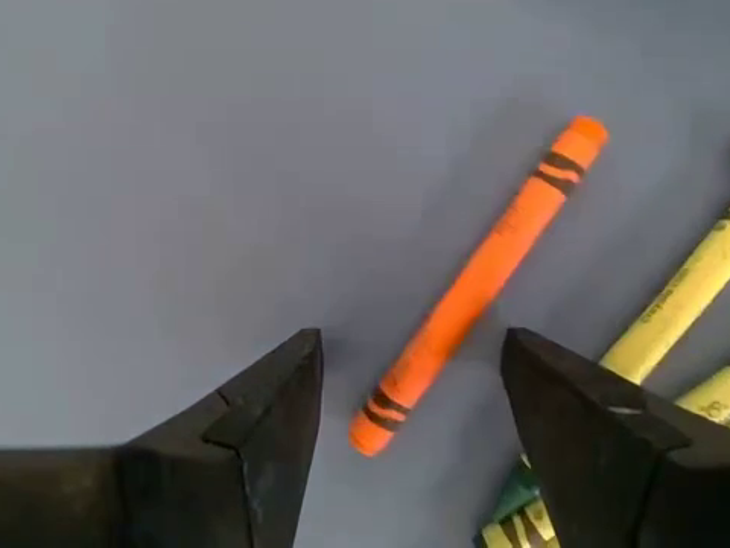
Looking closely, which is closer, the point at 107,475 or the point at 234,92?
the point at 107,475

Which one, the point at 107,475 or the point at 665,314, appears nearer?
the point at 107,475

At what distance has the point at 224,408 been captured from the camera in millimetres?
69

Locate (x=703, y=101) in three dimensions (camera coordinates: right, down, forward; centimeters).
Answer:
(7.0, -3.6, 10.0)

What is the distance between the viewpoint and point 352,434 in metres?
0.11

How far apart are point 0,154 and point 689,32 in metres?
0.15

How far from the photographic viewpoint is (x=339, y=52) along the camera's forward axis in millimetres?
104

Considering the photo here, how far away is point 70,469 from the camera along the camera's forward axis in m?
0.04

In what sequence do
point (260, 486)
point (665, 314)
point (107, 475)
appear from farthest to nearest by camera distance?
1. point (665, 314)
2. point (260, 486)
3. point (107, 475)

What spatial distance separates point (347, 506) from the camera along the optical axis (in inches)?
4.41

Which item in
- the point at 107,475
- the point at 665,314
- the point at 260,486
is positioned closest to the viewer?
the point at 107,475

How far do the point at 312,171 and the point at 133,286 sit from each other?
0.05 meters

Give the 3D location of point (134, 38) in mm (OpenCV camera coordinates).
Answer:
(-50, -51, 107)

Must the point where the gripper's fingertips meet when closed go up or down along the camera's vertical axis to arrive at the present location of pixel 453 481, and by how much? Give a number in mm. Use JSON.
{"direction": "down", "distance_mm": 28}

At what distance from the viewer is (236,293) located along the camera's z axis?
110 millimetres

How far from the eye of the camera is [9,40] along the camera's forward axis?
0.356 feet

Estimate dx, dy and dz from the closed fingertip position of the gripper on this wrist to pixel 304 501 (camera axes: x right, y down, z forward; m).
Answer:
(-0.025, 0.034, 0.004)

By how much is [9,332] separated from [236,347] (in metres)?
0.05

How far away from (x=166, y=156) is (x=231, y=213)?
0.063 ft

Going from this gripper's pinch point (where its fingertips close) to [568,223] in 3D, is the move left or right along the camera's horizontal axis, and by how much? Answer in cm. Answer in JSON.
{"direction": "right", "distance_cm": 3.2}

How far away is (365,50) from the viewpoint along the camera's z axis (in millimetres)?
104

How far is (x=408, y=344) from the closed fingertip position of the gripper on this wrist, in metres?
0.005

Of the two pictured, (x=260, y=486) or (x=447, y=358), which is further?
(x=447, y=358)

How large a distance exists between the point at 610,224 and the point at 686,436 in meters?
0.06

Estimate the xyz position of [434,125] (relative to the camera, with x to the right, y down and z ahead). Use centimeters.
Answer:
(1.5, -3.2, 10.4)

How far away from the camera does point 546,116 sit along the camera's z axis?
103 mm

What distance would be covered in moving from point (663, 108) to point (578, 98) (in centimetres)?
1.8
